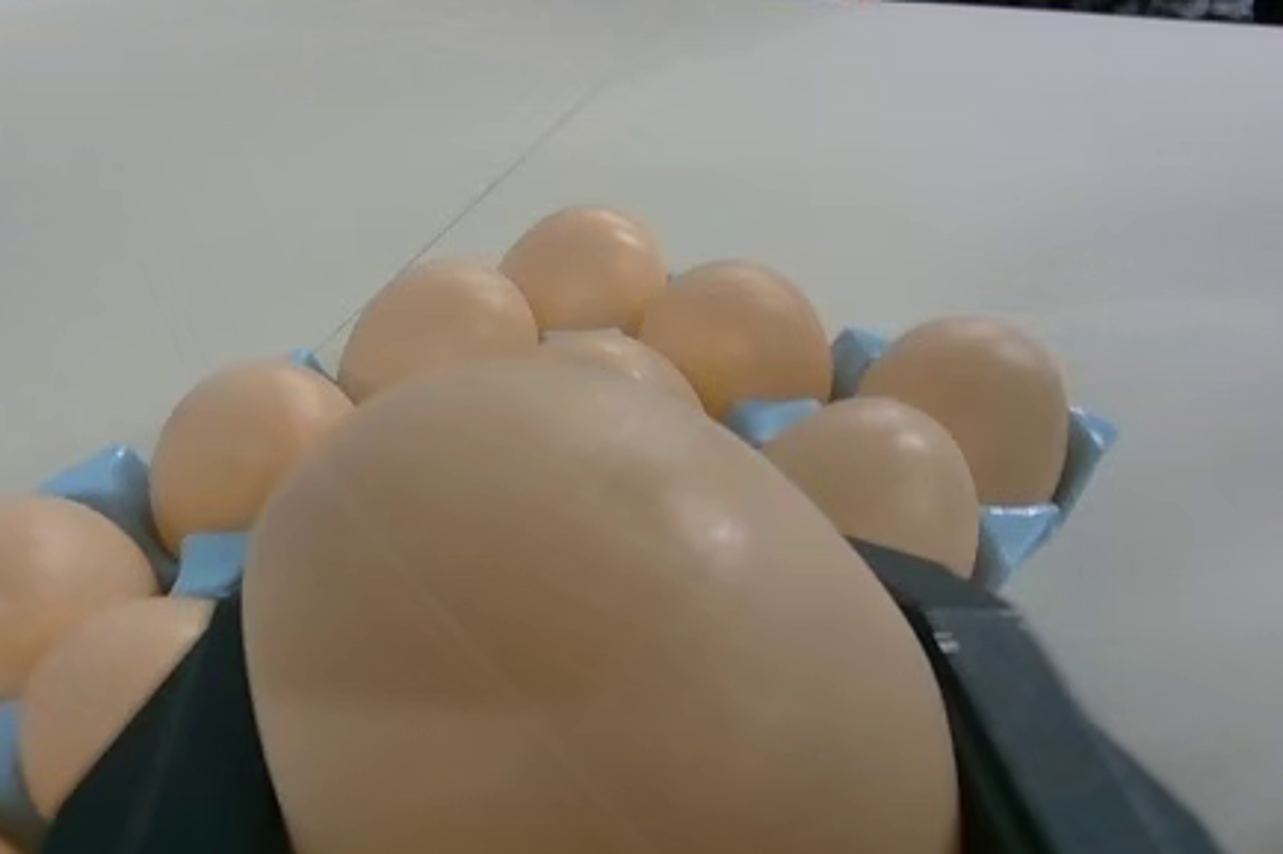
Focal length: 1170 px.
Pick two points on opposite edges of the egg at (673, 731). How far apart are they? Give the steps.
Physical size: about 3.9 cm
Edge pixels: (293, 840), (927, 659)
Size in pixels = sqrt((927 - 293)^2 + (840 - 659)^2) = 659 px
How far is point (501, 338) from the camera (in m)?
0.23
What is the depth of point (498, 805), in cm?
6.2
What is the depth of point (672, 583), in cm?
6.4
